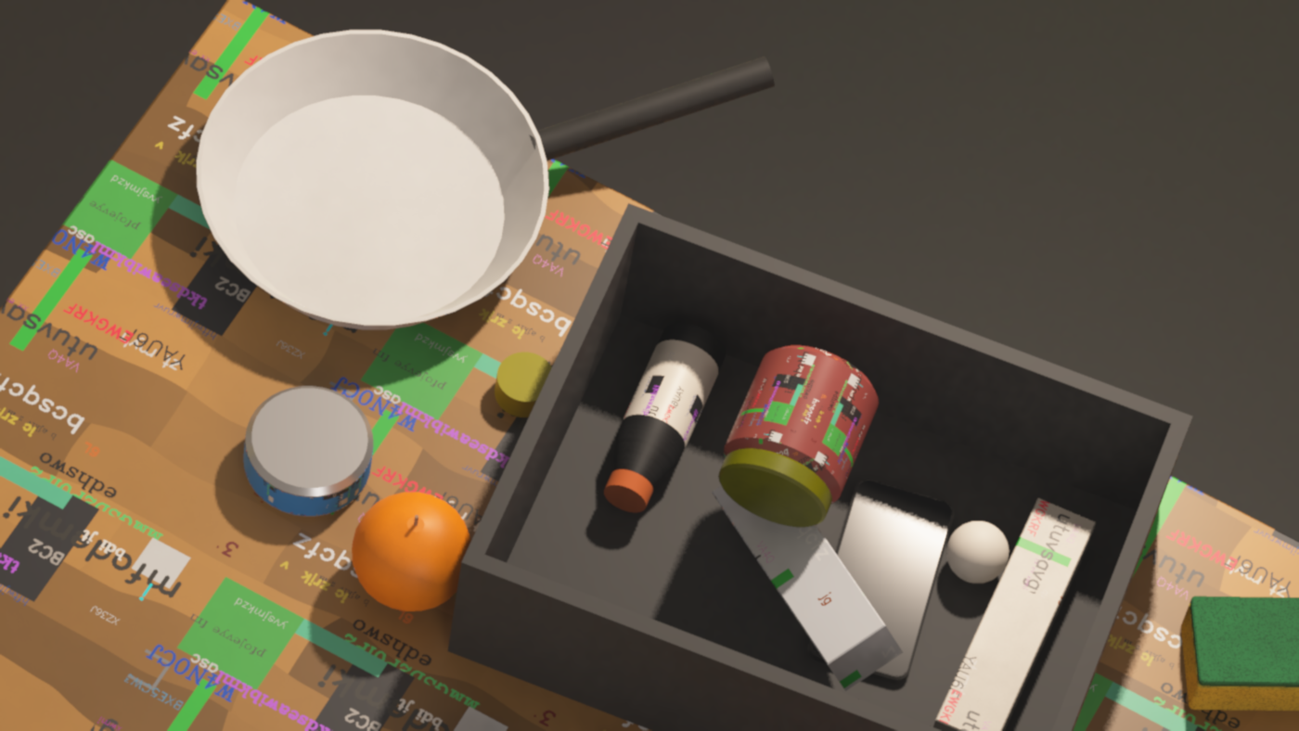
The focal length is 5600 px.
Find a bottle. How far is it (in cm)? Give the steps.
Location: (662, 413)
Edges: (620, 508), (701, 328)
Apparent span = √((701 − 620)² + (508 − 328)²) = 197 px
Real span ≈ 13.8 cm
Distance from the camera = focal length × real span ÷ apparent span = 5600 × 13.8 ÷ 197 = 392.3 cm
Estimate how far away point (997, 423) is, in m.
3.761
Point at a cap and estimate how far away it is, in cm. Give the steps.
Location: (520, 382)
Edges: (505, 410), (532, 352)
Apparent span = √((532 − 505)² + (410 − 352)²) = 64 px
Real span ≈ 4.4 cm
Distance from the camera = focal length × real span ÷ apparent span = 5600 × 4.4 ÷ 64 = 385.0 cm
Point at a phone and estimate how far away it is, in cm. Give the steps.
Location: (894, 561)
Edges: (849, 572), (931, 595)
Apparent span = √((931 − 849)² + (595 − 572)²) = 85 px
Real span ≈ 5.7 cm
Distance from the camera = focal length × real span ÷ apparent span = 5600 × 5.7 ÷ 85 = 375.5 cm
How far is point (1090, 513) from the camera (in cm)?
378.0
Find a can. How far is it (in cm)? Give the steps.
Location: (308, 451)
Edges: (300, 515), (316, 387)
Apparent span = √((316 − 300)² + (515 − 387)²) = 129 px
Real span ≈ 8.8 cm
Distance from the camera = focal length × real span ÷ apparent span = 5600 × 8.8 ÷ 129 = 382.0 cm
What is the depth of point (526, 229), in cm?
381.4
